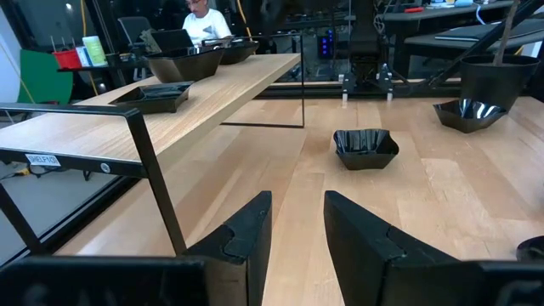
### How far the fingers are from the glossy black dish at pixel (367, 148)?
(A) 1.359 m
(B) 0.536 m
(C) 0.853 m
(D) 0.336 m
(D)

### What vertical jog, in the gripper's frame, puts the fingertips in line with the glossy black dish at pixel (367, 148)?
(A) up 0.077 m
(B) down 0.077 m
(B)

